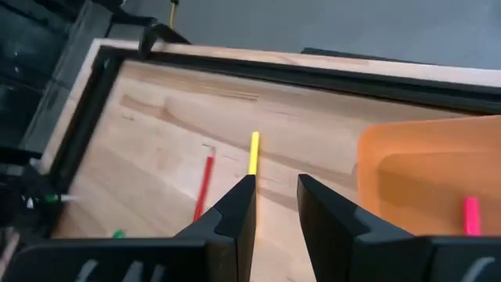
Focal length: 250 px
Operator: Making a two-panel strip of the pink-red pen at x=471, y=215 and the yellow pen at x=254, y=153 arranged as they are in the photo, which panel goes on the left, the pink-red pen at x=471, y=215 or the yellow pen at x=254, y=153?
[A] the pink-red pen
[B] the yellow pen
Robot: B
Operator: A list sorted from nearest to farthest from the camera puts the pink-red pen at x=471, y=215 before the yellow pen at x=254, y=153. Is that order wrong or correct?
[A] wrong
[B] correct
Robot: B
Operator: For a loop over y counting up from 0 in top-left-origin pixel coordinates, which is reached first, the pink-red pen at x=471, y=215 or the yellow pen at x=254, y=153?
[A] the yellow pen
[B] the pink-red pen
Robot: A
Operator: Which way should a virtual pan shift the view, left or right, so that the pink-red pen at x=471, y=215 drifts toward the centre?
[A] right
[B] left
Robot: A
Operator: If a depth image from this camera shows near things brighter, would the yellow pen at x=254, y=153 appear darker than the pink-red pen at x=471, y=215?
[A] yes
[B] no
Robot: A
